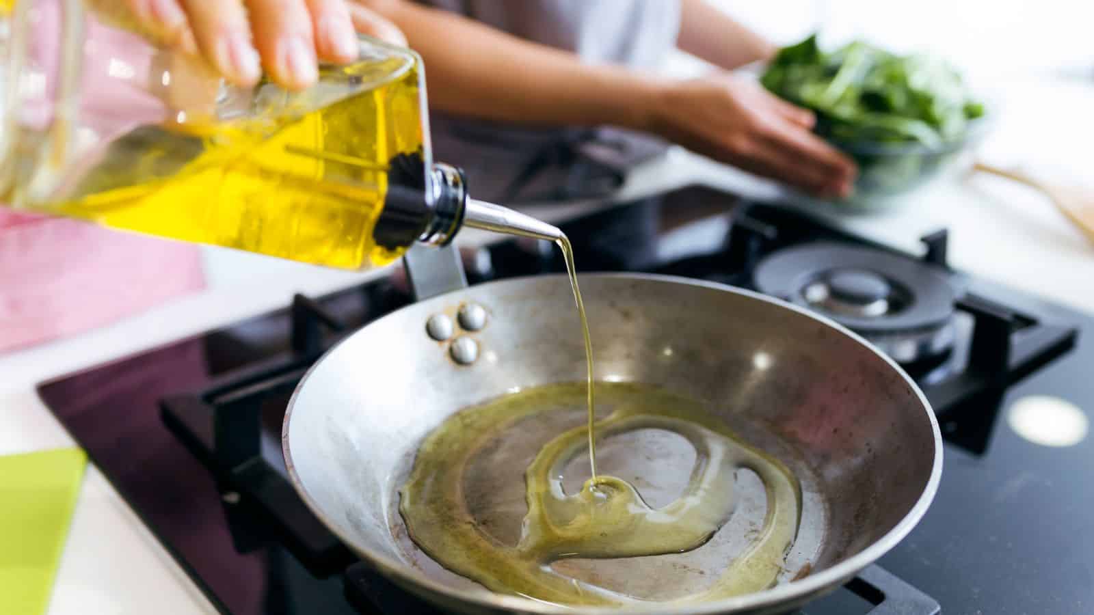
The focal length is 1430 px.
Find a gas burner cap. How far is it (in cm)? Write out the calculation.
Position in the image: (868, 294)
Edge pixels: (765, 260), (951, 323)
Apparent size = √((951 - 765)² + (323 - 260)²) = 196 px
Physical size ≈ 10.1 cm
Distance = focal length × physical size / apparent size = 1430 × 10.1 / 196 = 73.7 cm
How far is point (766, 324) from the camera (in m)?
0.621
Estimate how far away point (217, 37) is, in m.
0.504
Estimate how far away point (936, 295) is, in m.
0.730
